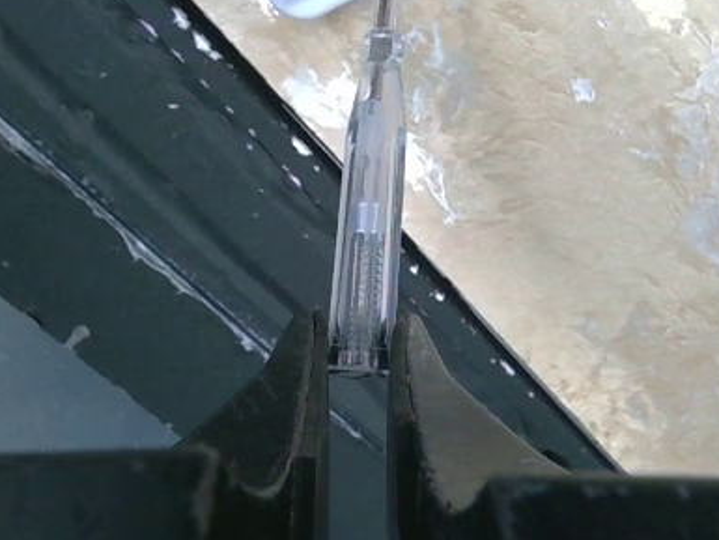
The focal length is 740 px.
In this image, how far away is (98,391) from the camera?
0.867 feet

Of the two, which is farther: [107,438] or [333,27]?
[107,438]

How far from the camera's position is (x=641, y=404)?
287 mm

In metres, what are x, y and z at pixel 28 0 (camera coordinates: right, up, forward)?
(-0.090, 0.073, 0.197)

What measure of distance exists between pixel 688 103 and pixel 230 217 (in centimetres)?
14.6

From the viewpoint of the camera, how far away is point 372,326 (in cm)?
13.1

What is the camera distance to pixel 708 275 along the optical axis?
25.5 cm

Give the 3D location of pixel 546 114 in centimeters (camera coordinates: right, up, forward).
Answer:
(5.7, 4.7, 22.2)

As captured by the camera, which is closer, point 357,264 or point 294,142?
point 357,264

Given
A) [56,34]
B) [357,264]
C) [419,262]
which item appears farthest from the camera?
[419,262]

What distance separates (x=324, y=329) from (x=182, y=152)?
4.45 inches

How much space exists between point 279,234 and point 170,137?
4.5 cm

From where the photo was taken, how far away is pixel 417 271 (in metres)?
0.248

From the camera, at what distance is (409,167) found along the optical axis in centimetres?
23.1

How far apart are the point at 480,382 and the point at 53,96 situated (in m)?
0.174

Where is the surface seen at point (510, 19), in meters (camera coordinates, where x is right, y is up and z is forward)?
(0.043, 0.072, 0.207)

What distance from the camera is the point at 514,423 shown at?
28.6 centimetres

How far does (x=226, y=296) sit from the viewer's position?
24.6cm

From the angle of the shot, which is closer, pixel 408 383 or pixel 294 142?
pixel 408 383

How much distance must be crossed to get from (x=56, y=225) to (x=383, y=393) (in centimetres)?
12.7

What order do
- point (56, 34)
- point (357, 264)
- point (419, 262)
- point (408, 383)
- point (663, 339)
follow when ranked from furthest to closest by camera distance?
1. point (663, 339)
2. point (419, 262)
3. point (56, 34)
4. point (357, 264)
5. point (408, 383)

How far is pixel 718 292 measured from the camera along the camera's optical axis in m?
0.259

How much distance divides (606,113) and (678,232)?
5.3 cm
